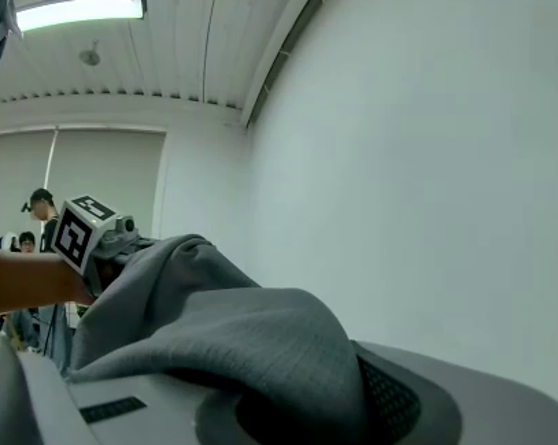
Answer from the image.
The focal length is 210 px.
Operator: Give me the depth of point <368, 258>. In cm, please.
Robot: About 52.5 cm.
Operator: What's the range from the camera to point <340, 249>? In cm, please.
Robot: The depth is 66.1 cm.
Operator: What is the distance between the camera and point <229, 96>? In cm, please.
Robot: About 247.3 cm from the camera.
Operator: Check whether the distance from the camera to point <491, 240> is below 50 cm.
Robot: yes
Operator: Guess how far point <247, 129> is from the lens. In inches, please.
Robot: 112.5 in from the camera.
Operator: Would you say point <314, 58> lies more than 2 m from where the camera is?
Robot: no
